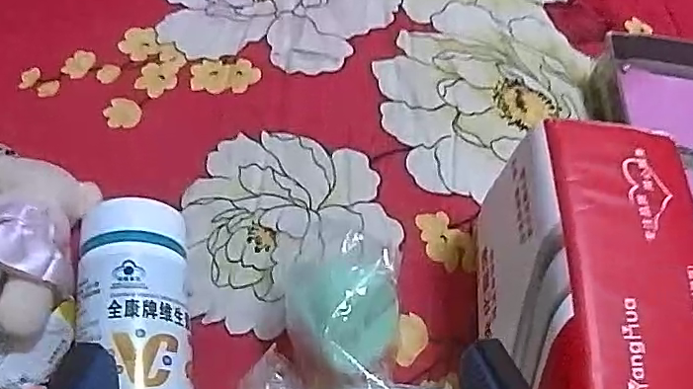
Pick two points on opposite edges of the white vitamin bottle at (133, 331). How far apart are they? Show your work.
Physical span ≈ 4.4 cm
Endpoints: (79, 334), (189, 329)
Span in pixels = √((189 - 79)² + (334 - 329)²) = 110 px
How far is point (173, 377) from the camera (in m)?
0.221
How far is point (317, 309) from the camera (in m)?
0.212
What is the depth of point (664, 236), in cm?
18.6
